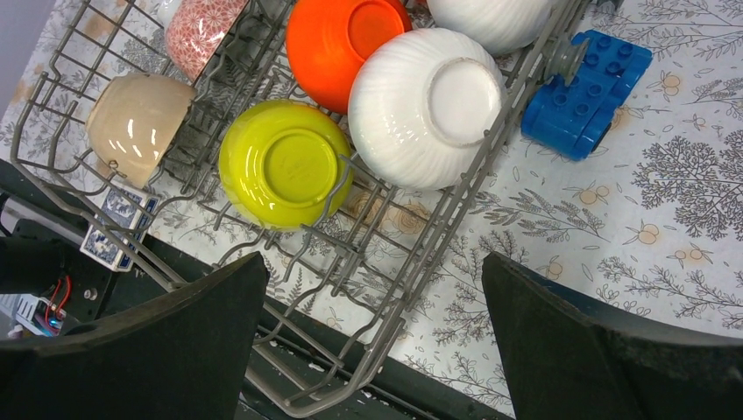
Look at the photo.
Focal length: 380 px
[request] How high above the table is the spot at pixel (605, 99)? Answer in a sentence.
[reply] It's 2.7 cm up.
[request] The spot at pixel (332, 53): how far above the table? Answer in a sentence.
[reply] Its height is 9.0 cm.
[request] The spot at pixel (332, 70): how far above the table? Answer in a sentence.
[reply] It's 8.1 cm up.
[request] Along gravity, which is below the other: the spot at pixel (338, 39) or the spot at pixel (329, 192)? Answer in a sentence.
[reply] The spot at pixel (329, 192) is lower.
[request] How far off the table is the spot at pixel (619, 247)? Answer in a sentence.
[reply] It's 0.0 cm up.
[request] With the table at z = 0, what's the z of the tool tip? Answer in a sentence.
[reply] The drop is 17.6 cm.
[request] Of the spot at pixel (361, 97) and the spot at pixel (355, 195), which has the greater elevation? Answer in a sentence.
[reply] The spot at pixel (361, 97) is higher.
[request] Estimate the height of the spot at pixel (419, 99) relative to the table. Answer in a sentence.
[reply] Its height is 10.5 cm.
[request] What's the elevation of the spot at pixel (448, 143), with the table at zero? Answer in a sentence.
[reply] Its height is 9.1 cm.
